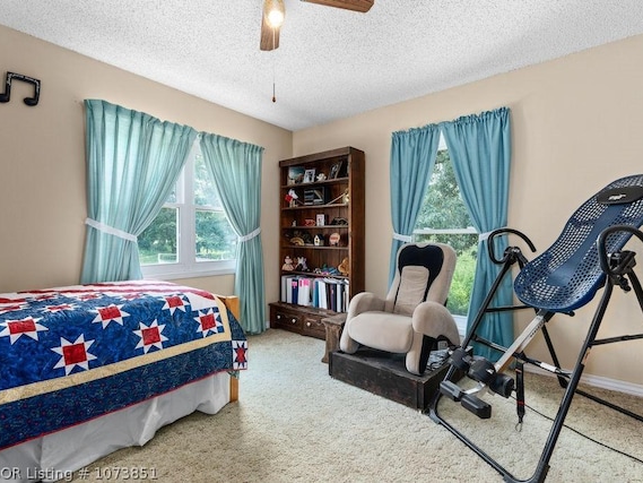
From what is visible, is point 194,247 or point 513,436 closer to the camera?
point 513,436

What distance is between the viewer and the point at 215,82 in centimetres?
307

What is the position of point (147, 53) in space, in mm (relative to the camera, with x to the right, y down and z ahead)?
(-1369, -1473, 2601)

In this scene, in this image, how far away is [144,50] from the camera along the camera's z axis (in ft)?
8.38

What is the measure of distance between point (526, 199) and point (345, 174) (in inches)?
72.4

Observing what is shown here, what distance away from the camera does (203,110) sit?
3477mm

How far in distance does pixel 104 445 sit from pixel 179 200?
2.23 meters

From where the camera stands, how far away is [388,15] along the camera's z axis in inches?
84.9

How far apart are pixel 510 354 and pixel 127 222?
9.72 ft

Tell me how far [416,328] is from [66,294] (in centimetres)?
225

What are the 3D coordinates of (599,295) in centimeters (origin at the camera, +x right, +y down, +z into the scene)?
(211, 41, 259)

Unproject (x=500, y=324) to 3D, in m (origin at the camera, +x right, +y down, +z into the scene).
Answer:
(1.51, 0.70, 2.86)

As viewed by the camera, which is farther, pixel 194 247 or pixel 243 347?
pixel 194 247

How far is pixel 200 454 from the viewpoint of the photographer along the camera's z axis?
1.71m

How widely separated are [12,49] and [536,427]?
13.8ft

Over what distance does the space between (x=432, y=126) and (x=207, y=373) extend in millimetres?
2935

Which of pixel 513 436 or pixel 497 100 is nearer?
pixel 513 436

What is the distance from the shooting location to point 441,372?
93.6 inches

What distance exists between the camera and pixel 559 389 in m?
2.49

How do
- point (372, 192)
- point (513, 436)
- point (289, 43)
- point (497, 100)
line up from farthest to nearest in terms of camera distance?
point (372, 192) → point (497, 100) → point (289, 43) → point (513, 436)

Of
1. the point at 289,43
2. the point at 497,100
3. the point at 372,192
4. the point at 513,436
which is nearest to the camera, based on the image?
the point at 513,436

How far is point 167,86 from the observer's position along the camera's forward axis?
10.4 ft

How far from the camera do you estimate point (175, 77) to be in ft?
9.81
